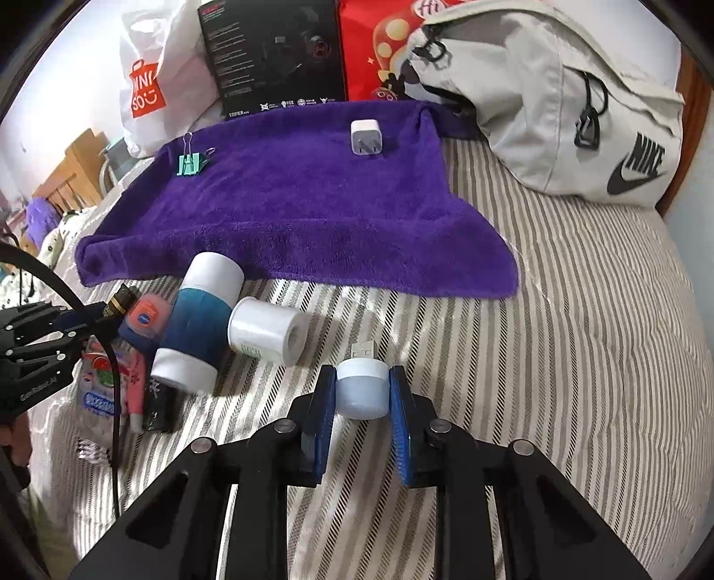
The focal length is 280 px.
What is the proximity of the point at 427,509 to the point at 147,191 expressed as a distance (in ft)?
1.265

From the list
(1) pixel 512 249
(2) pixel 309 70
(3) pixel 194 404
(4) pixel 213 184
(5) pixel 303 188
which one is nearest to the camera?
(3) pixel 194 404

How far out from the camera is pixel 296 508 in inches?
3.79

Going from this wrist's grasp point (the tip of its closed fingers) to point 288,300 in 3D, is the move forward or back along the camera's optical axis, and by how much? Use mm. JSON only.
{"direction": "forward", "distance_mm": 26}

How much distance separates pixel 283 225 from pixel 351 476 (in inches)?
4.98

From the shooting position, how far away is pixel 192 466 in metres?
0.053

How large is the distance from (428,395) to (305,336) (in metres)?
0.069

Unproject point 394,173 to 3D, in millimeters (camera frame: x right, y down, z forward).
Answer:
(26, -107, 208)

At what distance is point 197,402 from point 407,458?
0.393 ft

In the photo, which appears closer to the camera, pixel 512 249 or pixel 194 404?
pixel 194 404

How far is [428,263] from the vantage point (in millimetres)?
134

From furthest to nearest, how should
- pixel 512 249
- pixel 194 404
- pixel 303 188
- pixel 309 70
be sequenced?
pixel 309 70, pixel 303 188, pixel 512 249, pixel 194 404

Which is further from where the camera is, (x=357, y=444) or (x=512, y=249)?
(x=512, y=249)

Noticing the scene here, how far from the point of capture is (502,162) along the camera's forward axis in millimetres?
212

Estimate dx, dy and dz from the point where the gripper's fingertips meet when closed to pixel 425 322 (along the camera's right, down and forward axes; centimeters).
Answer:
(3.2, -2.7, 1.2)

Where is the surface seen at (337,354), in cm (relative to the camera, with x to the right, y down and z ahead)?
(-1.3, 2.6, 13.6)

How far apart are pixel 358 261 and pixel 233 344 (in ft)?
0.247

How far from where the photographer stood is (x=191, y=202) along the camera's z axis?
220mm

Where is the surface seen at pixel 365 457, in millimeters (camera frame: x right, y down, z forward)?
(1, 68, 109)

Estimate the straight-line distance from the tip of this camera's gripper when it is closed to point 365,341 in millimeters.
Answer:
20

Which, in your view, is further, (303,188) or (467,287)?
(303,188)

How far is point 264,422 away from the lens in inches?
4.68

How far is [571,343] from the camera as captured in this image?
12.7 centimetres

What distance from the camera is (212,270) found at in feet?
0.435

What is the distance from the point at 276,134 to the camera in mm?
262

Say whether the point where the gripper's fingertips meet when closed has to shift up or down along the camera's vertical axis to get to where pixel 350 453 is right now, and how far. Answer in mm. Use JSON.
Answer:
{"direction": "down", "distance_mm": 31}

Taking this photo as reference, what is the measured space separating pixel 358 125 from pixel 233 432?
0.840 ft
